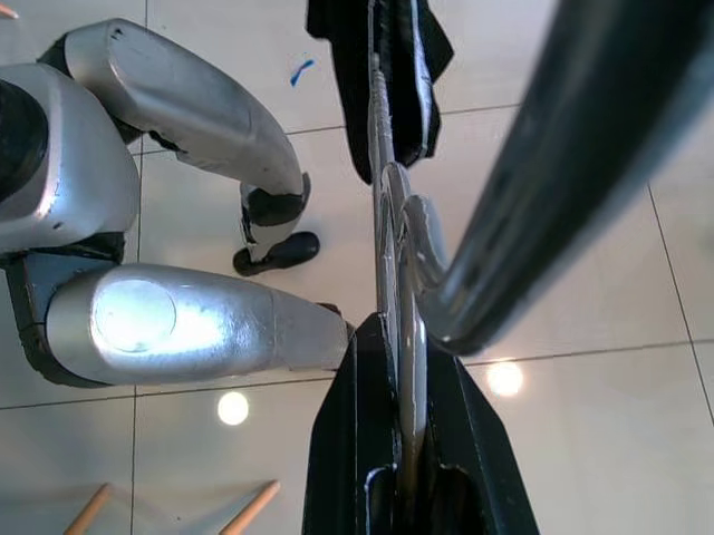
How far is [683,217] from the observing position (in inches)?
34.19

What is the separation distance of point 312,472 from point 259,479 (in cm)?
87.5

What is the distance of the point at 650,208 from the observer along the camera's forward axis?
87.3cm

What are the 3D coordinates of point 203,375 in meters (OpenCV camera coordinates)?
(-0.119, 0.088, 0.349)

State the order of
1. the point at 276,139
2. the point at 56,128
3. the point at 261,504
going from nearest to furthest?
the point at 56,128 < the point at 276,139 < the point at 261,504

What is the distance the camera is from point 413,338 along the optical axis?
0.069 metres

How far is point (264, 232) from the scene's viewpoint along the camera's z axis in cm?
71.2

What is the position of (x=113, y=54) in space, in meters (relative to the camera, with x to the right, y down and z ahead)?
(-0.197, -0.169, 0.363)

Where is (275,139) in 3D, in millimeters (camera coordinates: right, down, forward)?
(-97, -146, 536)

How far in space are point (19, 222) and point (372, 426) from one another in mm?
305

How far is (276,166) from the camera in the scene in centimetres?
55.2

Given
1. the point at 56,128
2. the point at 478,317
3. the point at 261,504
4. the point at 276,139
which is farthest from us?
the point at 261,504

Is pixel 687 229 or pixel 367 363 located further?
pixel 687 229

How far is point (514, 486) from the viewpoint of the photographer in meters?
0.063

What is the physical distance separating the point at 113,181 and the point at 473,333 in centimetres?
33.3

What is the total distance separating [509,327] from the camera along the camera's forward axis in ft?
0.221

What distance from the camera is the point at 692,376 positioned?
2.651 feet

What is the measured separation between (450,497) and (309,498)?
2.0 centimetres

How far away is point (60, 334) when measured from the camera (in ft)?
0.983

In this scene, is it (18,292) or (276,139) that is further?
(276,139)

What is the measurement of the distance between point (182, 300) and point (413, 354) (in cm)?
29.4

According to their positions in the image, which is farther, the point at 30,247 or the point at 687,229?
the point at 687,229

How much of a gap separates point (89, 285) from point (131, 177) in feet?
0.312
